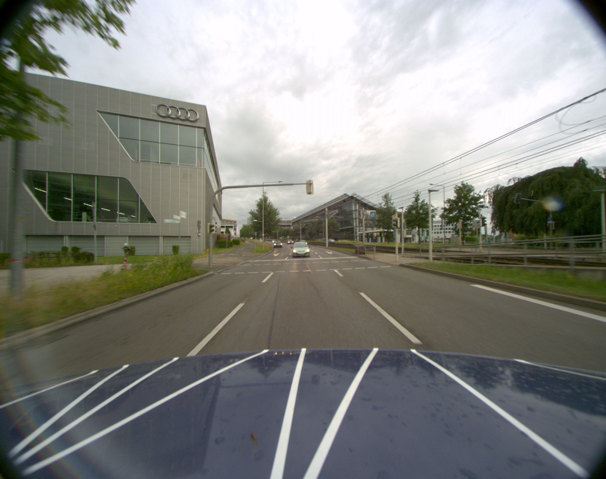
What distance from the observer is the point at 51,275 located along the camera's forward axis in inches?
411

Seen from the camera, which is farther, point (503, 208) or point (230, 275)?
point (503, 208)

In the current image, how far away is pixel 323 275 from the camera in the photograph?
10.2m

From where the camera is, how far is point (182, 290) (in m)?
7.97

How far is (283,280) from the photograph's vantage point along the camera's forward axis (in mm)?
9313

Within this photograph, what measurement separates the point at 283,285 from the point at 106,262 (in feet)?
50.2

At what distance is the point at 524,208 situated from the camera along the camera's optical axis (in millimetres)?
27840

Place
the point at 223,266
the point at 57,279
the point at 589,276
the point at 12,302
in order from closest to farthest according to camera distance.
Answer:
1. the point at 12,302
2. the point at 589,276
3. the point at 57,279
4. the point at 223,266

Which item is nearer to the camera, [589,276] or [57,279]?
[589,276]

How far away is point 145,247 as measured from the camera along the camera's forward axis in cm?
3157

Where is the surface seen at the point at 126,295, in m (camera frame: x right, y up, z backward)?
(-5.21, -1.56, -6.24)

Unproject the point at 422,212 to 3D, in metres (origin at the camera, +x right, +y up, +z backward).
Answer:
(25.25, 6.25, -45.52)

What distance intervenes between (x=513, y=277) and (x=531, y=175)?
107 feet

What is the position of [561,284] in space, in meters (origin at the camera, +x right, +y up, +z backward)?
(6.90, -1.15, -5.72)

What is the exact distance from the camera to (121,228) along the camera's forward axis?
30.1 metres

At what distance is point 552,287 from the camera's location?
5.72 metres

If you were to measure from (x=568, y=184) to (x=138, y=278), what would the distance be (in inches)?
1604

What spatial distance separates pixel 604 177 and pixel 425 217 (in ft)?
69.5

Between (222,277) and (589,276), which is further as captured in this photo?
(222,277)

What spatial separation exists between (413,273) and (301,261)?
30.0 ft

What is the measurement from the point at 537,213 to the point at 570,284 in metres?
28.3

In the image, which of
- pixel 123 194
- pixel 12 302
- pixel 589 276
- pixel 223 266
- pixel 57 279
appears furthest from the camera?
pixel 123 194

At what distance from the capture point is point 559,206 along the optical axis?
81.3 ft
